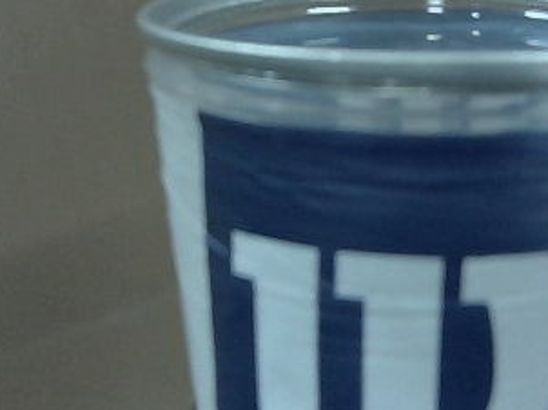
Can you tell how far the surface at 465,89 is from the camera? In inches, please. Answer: 4.3 in
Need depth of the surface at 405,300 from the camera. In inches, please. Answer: 3.9 in
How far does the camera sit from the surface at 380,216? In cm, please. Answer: 9.8 cm
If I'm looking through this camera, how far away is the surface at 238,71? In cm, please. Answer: 10.4 cm
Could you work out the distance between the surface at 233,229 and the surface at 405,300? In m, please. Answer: 0.023 m
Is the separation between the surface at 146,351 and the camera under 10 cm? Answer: no
